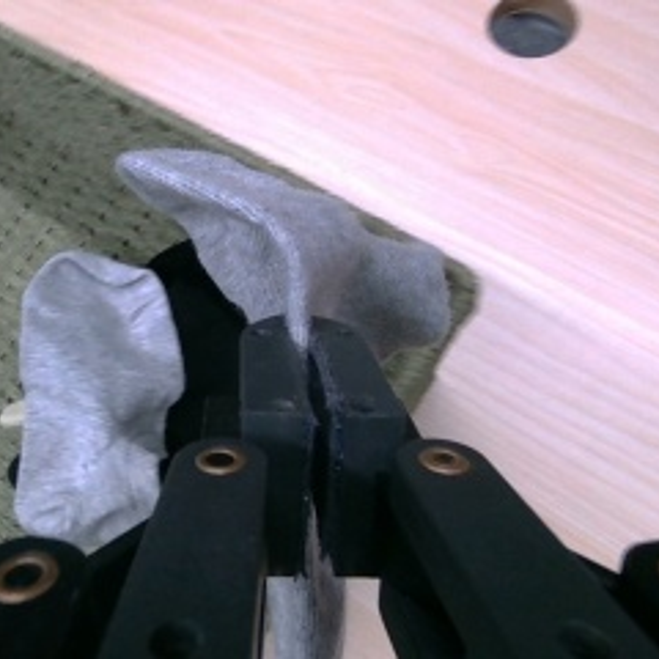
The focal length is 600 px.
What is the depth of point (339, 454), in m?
0.078
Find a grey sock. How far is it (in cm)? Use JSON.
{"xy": [100, 363], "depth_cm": 26.7}
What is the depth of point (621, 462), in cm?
27.6
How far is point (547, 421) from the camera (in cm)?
28.7
